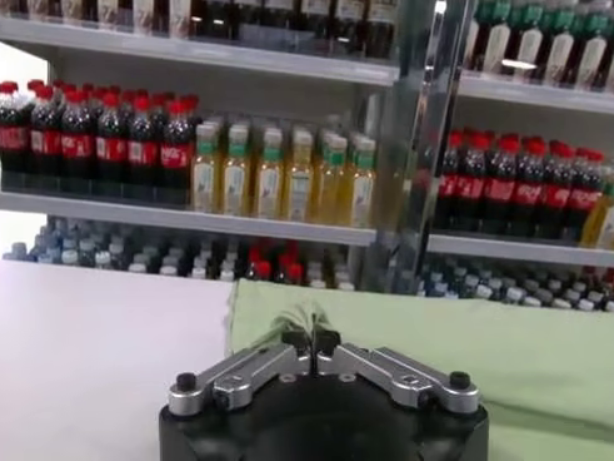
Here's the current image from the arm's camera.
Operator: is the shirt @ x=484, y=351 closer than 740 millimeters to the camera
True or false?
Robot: true
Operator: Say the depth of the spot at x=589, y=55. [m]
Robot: 0.964 meters
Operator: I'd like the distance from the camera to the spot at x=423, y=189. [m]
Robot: 0.843 meters
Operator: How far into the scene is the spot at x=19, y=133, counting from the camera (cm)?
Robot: 85.2 centimeters
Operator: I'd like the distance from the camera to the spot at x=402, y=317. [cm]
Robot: 38.7 centimeters
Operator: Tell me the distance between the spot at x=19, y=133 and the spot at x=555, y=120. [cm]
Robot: 145.5 centimeters
